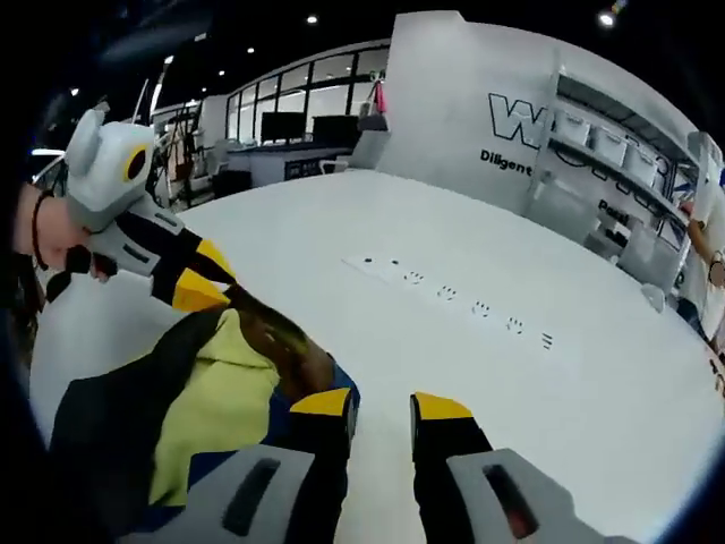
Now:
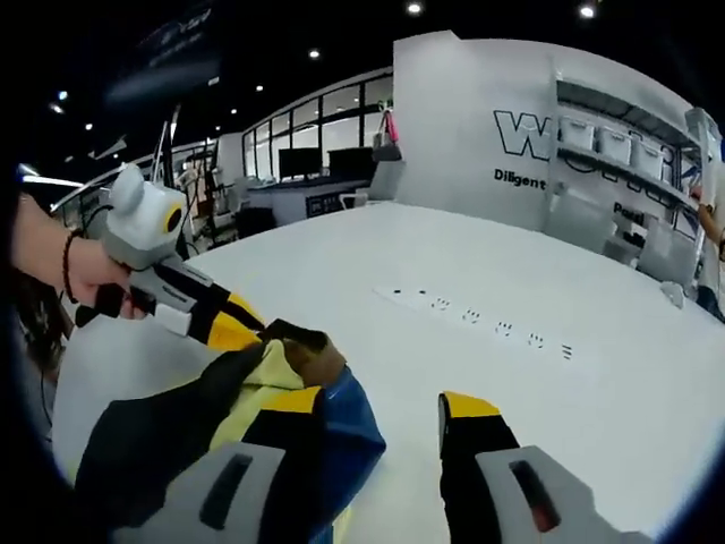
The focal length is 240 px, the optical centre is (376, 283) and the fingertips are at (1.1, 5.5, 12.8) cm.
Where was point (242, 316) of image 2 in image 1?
[210, 270]
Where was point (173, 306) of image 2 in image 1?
[134, 270]
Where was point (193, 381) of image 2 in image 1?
[147, 354]
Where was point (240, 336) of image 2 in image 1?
[204, 297]
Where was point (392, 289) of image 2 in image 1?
[363, 258]
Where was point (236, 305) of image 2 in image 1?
[204, 256]
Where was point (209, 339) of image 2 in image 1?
[173, 300]
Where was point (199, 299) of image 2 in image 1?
[163, 256]
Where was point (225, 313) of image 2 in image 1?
[191, 269]
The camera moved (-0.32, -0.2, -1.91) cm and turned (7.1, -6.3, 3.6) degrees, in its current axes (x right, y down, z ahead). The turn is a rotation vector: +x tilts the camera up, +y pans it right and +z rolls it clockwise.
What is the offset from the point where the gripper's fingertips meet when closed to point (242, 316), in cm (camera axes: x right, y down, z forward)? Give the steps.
Same point in image 1: (210, 270)
Lens distortion: too large to triangulate
Depth ≈ 19.6 cm
Right of the camera ≈ -12.4 cm
Down from the camera ≈ 3.0 cm
From the fingertips = (right, down, depth) − fingertips = (-12.4, 3.0, 19.6) − (1.1, 5.5, 12.8) = (-13.5, -2.5, 6.8) cm
If I closed now, would that point be between the fingertips? no
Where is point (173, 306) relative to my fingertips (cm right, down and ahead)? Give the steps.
Same point in image 1: (134, 270)
Lens distortion: too large to triangulate
Depth ≈ 13.4 cm
Right of the camera ≈ -15.5 cm
Down from the camera ≈ 1.7 cm
From the fingertips = (right, down, depth) − fingertips = (-15.5, 1.7, 13.4) − (1.1, 5.5, 12.8) = (-16.6, -3.8, 0.6) cm
If I closed now, would that point be between the fingertips? no
